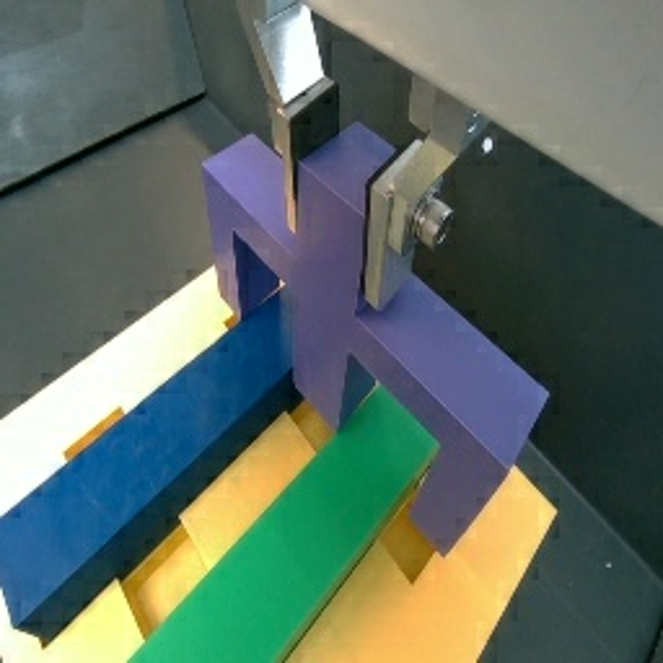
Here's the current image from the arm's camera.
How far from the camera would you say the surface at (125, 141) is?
Its depth is about 42.4 cm.

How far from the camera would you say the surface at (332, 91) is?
Its depth is about 12.8 cm.

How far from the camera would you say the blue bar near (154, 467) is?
Its depth is about 18.4 cm.

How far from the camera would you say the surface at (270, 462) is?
Its depth is about 21.7 cm.

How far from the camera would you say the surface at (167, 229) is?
Its depth is about 36.8 cm.

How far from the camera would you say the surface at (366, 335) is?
Its depth is about 14.3 cm.

